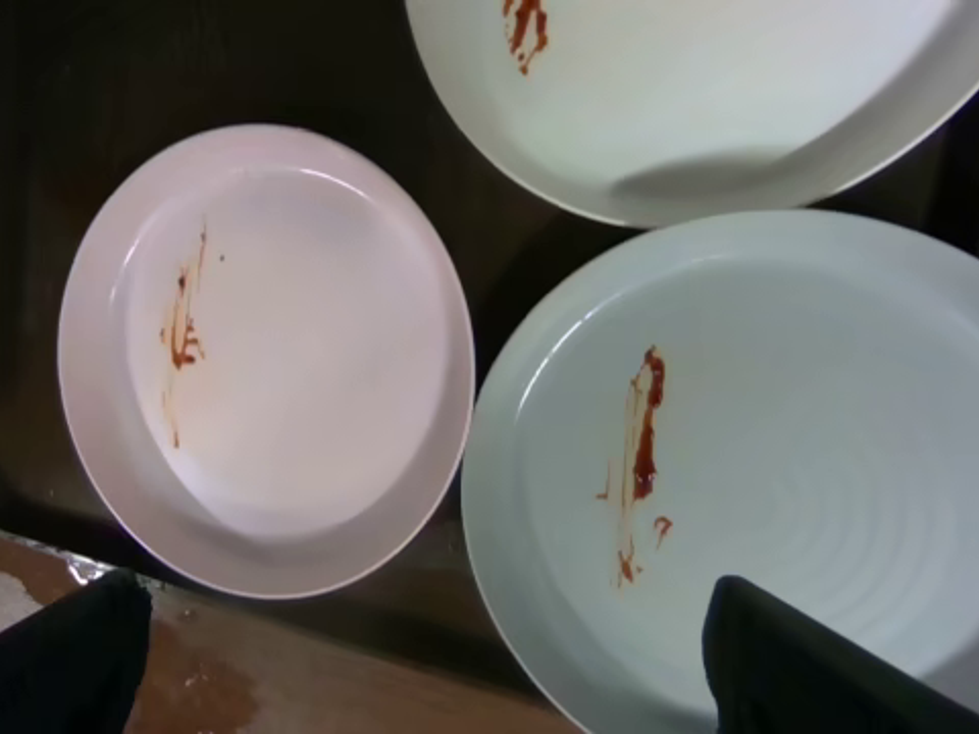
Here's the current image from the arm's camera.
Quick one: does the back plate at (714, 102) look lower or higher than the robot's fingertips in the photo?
In the photo, the back plate at (714, 102) appears higher than the robot's fingertips.
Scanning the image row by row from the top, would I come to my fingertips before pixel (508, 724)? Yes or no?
Yes.
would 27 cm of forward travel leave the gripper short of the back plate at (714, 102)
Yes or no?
No.
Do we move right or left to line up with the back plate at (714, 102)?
I'm going with right.
